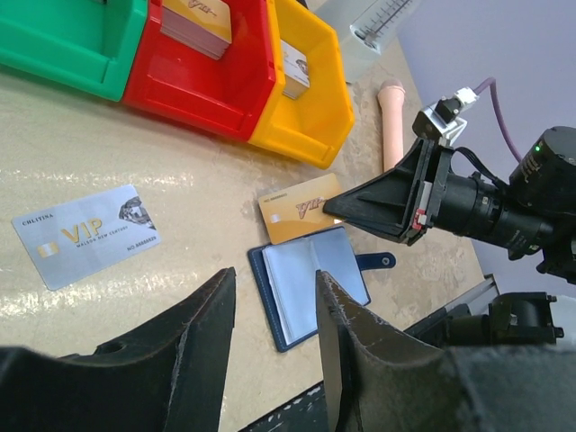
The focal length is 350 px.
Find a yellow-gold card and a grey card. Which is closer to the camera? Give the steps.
Yellow-gold card: pixel (292, 213), depth: about 35.3 cm
Grey card: pixel (73, 238), depth: about 24.3 cm
Comparison: 24.3 < 35.3
Closer: grey card
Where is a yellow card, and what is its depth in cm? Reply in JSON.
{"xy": [211, 18], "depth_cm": 36.0}
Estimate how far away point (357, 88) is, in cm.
61.6
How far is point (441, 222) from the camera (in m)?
0.335
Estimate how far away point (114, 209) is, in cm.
26.9
